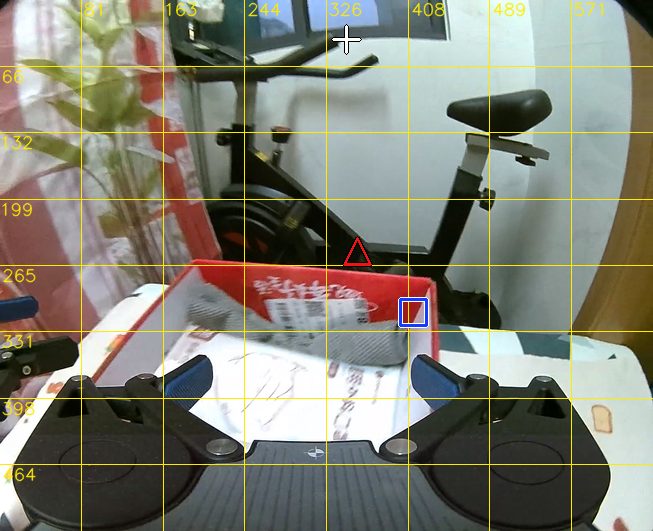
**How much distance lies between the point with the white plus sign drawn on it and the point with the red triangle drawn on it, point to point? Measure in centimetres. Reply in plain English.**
Close to 73.5 centimetres.

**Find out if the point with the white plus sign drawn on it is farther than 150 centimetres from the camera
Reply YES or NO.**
NO

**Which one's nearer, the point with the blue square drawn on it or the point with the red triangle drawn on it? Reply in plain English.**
Going with the point with the blue square drawn on it.

